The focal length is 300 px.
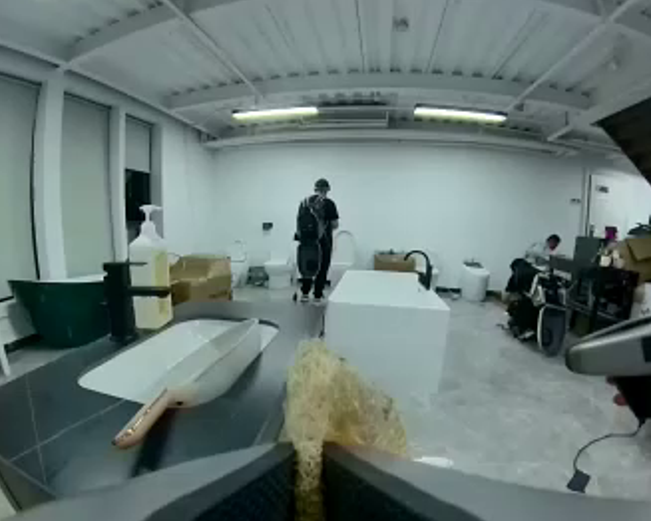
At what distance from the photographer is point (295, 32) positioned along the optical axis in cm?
266.0

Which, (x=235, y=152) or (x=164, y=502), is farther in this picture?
(x=235, y=152)

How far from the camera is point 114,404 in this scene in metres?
0.352

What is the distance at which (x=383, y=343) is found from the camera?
6.049 ft

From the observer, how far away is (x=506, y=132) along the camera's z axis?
14.533 feet

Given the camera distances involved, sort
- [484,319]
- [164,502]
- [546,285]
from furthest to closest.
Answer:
[484,319], [546,285], [164,502]

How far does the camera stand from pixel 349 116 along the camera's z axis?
4526mm

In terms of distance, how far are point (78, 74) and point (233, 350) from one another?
13.398 ft

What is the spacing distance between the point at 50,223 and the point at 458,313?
16.462ft

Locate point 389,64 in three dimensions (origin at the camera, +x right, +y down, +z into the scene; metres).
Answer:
(0.768, -2.318, 3.273)

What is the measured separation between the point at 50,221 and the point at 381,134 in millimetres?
4561

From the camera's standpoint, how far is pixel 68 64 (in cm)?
223.8

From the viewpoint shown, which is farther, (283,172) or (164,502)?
(283,172)

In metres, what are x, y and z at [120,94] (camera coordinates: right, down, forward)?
(-2.615, -2.274, 3.240)

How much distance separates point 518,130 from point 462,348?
3.922 m

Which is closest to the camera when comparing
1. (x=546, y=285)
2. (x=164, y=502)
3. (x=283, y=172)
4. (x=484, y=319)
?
(x=164, y=502)

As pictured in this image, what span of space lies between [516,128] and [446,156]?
4.199 ft

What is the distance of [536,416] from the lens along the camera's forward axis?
1528mm

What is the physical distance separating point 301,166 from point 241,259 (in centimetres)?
193.7

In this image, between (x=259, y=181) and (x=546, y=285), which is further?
(x=259, y=181)

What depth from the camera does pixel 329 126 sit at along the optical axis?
4.738m

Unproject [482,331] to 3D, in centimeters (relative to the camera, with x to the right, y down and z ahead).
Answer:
(179.2, 76.3, 316.1)

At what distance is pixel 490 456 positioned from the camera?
47.93 inches
